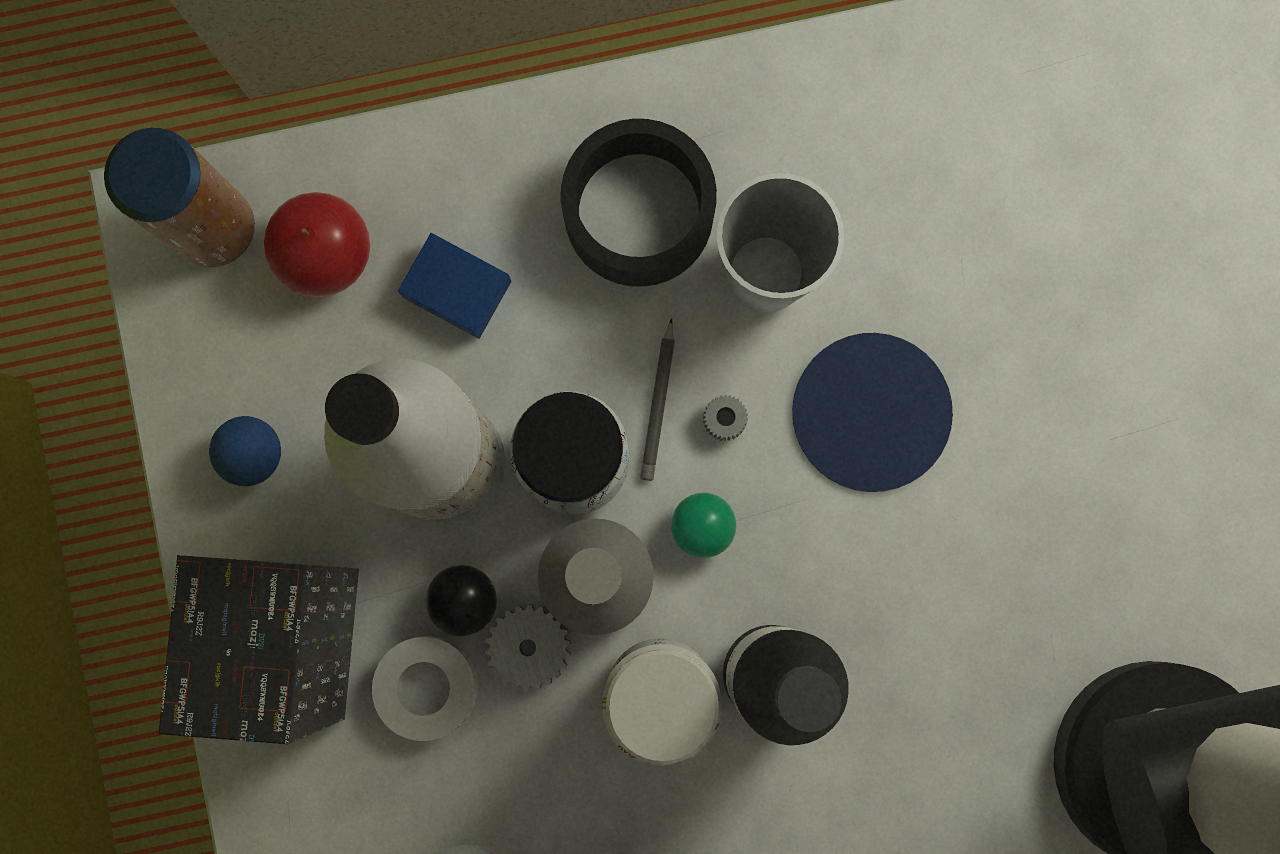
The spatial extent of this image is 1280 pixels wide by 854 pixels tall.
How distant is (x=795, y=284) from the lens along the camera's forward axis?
3.324 ft

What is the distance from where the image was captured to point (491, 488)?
0.97 metres

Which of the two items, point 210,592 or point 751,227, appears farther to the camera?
point 751,227

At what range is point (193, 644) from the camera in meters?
0.84

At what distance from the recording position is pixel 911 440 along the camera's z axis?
3.291 feet

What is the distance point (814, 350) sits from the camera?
1013mm

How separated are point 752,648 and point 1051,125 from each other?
40.6cm

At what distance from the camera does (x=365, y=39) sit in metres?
1.62

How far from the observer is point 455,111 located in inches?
40.51

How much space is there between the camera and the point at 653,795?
0.99 meters

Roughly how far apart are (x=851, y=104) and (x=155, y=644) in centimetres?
98.7

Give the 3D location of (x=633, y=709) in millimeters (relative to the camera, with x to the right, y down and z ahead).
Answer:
(-3, 151, 863)

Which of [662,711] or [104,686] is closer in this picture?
[662,711]

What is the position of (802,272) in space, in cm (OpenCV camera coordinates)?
(10.1, -9.6, 101.0)

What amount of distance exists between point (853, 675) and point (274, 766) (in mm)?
358

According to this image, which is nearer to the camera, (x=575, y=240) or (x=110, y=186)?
(x=110, y=186)

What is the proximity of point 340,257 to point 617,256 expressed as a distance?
16.5cm
